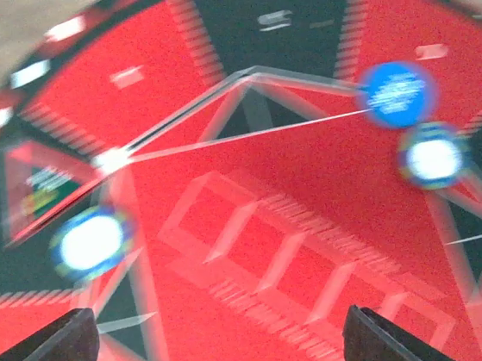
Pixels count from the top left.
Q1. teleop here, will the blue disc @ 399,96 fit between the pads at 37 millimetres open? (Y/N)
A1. N.

